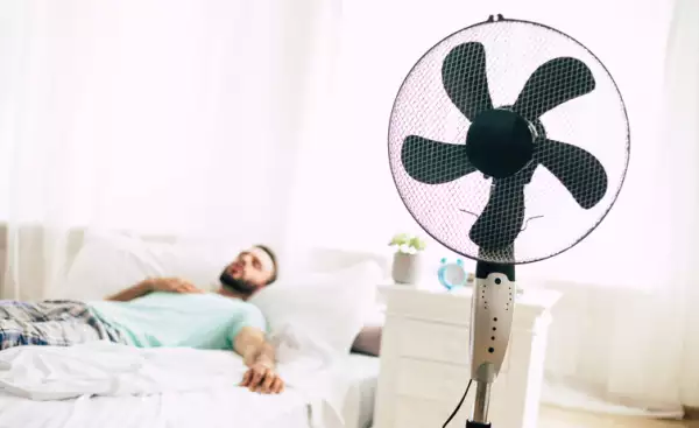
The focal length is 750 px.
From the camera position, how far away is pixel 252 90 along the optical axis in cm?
301

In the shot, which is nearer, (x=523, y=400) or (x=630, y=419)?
(x=523, y=400)

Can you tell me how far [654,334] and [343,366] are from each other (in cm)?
110

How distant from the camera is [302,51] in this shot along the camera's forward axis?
293 cm

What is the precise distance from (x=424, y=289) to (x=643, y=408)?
101 centimetres

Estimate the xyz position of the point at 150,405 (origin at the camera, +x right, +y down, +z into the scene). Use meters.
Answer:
(-0.47, 0.45, 1.78)

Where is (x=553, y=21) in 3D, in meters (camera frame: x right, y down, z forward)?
(0.71, -0.66, 2.60)

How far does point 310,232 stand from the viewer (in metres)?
2.91

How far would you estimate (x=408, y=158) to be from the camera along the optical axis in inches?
54.6

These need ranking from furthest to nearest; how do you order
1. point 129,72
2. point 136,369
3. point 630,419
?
1. point 129,72
2. point 630,419
3. point 136,369

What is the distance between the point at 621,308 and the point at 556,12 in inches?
41.3

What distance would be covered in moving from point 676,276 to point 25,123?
2.61 m

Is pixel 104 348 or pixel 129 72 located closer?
pixel 104 348

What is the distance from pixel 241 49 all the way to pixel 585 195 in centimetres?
202

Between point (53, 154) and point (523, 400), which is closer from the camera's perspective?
point (523, 400)

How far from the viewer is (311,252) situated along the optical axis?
291cm

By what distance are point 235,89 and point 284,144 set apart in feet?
1.03

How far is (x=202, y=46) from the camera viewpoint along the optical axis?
3057 millimetres

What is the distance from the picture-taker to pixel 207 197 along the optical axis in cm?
305

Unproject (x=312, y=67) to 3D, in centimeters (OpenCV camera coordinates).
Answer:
(-14, -57, 291)

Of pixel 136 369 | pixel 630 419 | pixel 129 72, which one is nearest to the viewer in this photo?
pixel 136 369

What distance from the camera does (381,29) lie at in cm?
284

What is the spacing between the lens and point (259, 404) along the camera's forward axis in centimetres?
189
